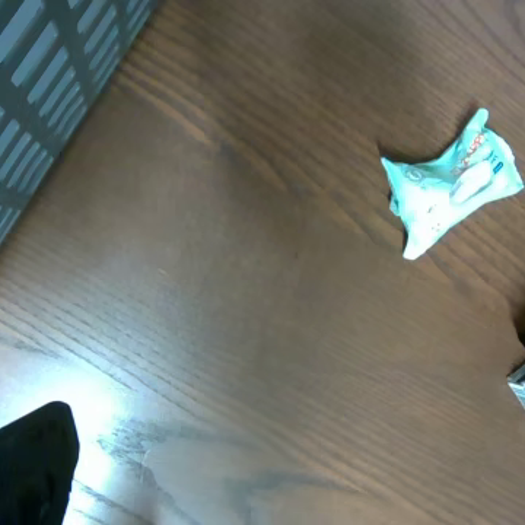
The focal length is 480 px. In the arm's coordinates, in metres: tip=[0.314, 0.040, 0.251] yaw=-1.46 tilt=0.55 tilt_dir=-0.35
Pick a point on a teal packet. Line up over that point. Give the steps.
Teal packet: pixel (441, 188)
Going straight down, the gripper lands at: (205, 319)
Gap right in the picture ≈ 0.167 m
Gap up in the picture ≈ 0.099 m
Picture right, in the arm's axes = (cos(yaw), sin(yaw)) = (cos(-1.46), sin(-1.46)) = (0.111, -0.994)
Picture up, in the arm's axes = (-sin(yaw), cos(yaw)) = (0.994, 0.111)
Move = gap right × picture right + gap up × picture up = 0.167 × (0.111, -0.994) + 0.099 × (0.994, 0.111) = (0.117, -0.155) m
New position = tip + move = (0.314, 0.040) + (0.117, -0.155) = (0.431, -0.115) m
Distance to move = √(0.117² + (-0.155)²) = 0.194 m
Lined up before moving (within 0.02 m)? 0.194 ≥ 0.02, so no
